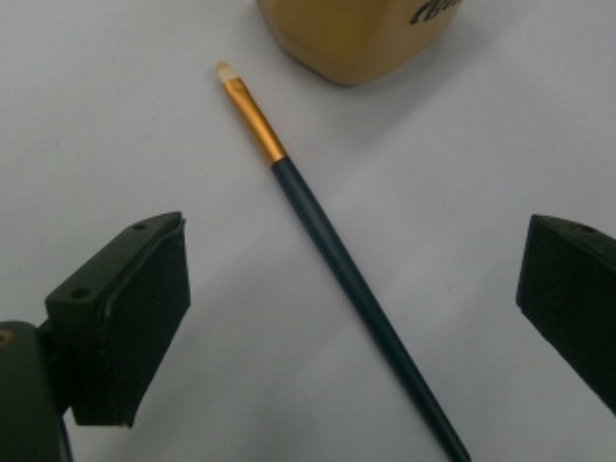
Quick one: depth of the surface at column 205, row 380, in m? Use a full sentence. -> In camera coordinates, the surface at column 205, row 380 has a depth of 0.120 metres.
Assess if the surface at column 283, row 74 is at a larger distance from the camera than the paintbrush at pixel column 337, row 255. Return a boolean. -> True
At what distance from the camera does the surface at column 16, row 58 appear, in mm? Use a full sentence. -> Along the camera's viewing axis, the surface at column 16, row 58 is 144 millimetres out.
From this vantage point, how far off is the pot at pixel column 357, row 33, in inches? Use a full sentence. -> In this image, the depth of the pot at pixel column 357, row 33 is roughly 5.1 inches.
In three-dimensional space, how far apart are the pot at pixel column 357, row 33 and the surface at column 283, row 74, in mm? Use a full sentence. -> The pot at pixel column 357, row 33 and the surface at column 283, row 74 sit about 35 millimetres from each other.
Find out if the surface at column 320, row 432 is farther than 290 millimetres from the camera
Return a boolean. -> False
